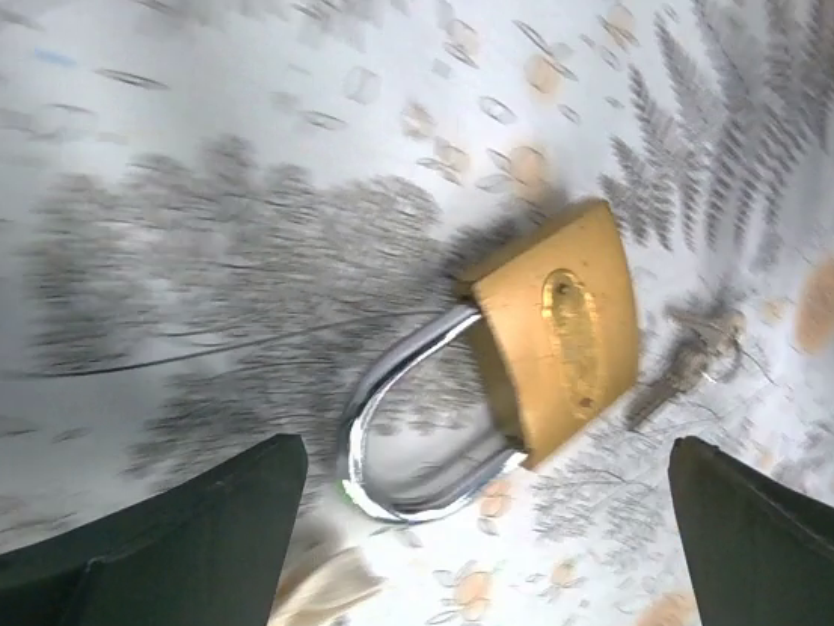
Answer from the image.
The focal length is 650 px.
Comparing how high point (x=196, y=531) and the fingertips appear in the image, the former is lower.
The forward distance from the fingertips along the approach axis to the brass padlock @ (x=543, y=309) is 1.6 inches.
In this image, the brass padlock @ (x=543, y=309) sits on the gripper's right.
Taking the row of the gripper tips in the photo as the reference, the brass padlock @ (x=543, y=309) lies above it.
